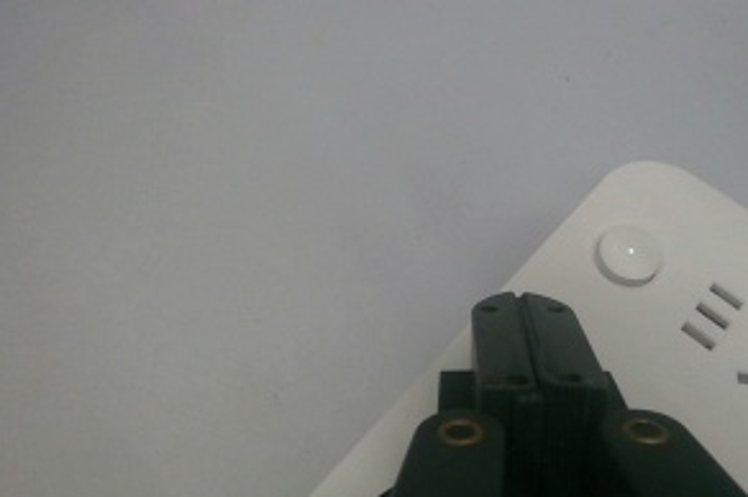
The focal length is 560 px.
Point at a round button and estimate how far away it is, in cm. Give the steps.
Location: (631, 254)
Endpoints: (598, 256), (662, 256)
Size in pixels = 662 − 598 = 64 px
Real size ≈ 1.5 cm
Depth = focal length × real size ÷ size in pixels = 560 × 1.5 ÷ 64 = 13.1 cm
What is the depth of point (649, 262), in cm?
12.4
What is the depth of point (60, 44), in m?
0.184
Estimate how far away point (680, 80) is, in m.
0.197
